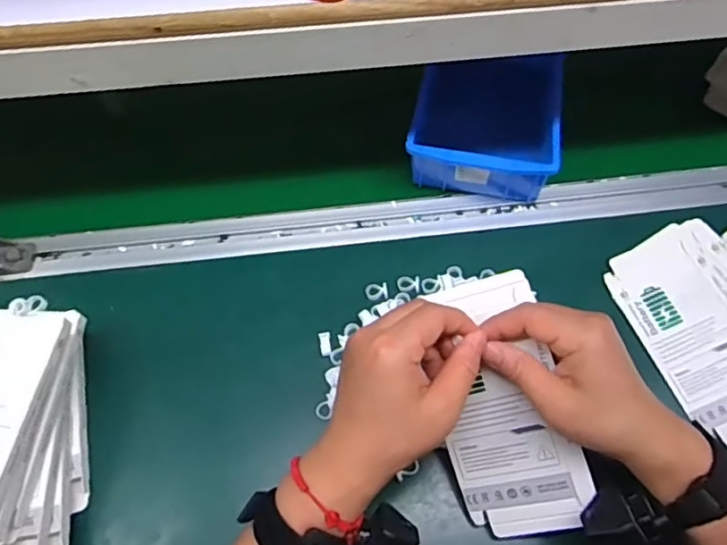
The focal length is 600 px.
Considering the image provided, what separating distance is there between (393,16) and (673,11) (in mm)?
199

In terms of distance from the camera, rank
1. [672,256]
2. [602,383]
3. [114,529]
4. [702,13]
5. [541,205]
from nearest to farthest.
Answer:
[602,383]
[702,13]
[114,529]
[672,256]
[541,205]

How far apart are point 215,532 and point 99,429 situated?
121 mm

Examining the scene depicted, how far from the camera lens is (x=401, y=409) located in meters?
0.347

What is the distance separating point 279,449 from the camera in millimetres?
461

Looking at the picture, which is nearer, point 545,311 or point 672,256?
point 545,311

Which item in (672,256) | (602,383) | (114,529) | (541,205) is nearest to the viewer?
(602,383)

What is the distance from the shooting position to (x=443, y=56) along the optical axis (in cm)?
39.9

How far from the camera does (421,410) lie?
34.8cm

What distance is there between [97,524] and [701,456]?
406 millimetres

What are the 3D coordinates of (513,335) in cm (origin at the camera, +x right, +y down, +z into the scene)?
(9.7, 4.0, 38.4)

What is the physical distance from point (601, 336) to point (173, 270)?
36.2 cm

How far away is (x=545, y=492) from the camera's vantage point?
40.5cm

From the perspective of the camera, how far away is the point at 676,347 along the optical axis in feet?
1.581

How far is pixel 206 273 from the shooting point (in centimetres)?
53.4

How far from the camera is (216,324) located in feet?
1.675

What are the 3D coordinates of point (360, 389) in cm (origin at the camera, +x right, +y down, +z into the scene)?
(-0.1, 6.7, 35.4)

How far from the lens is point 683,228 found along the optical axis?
1.714ft

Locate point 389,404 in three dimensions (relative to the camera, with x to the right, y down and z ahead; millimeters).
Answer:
(16, 74, 348)

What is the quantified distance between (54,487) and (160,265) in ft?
0.627

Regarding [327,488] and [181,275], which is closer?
[327,488]

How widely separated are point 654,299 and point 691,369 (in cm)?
6.2
